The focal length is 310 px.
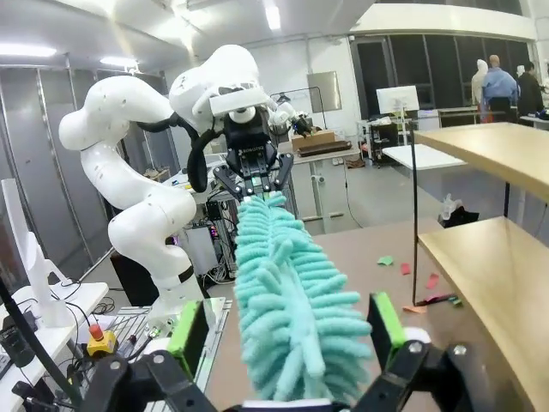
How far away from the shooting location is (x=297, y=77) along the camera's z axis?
5885mm

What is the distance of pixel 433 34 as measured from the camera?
5885mm

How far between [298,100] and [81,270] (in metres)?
4.977

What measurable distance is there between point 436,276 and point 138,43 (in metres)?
4.129

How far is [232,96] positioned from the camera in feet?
1.314

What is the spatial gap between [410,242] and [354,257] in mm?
165

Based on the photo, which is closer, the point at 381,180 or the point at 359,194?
the point at 359,194

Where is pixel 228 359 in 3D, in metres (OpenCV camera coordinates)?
(-0.088, 0.272, 0.531)

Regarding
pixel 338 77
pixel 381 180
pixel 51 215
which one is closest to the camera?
pixel 51 215

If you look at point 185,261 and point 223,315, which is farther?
point 223,315

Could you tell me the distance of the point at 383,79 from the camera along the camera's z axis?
630.4 centimetres

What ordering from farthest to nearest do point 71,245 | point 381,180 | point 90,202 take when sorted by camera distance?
point 381,180, point 90,202, point 71,245

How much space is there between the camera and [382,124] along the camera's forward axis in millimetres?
4894

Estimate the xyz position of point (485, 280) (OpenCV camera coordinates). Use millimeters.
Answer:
(280, 88, 337)

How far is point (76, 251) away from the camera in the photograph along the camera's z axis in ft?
9.916

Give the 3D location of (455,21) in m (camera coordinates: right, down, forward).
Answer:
(4.157, -4.436, 5.229)

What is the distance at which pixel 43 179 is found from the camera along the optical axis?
101.91 inches

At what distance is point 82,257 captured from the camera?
3117mm

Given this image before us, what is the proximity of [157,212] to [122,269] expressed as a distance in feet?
5.676

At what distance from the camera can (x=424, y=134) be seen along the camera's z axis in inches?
15.77

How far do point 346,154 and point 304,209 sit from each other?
1.577 meters

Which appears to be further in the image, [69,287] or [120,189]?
[69,287]

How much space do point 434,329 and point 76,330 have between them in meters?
0.930
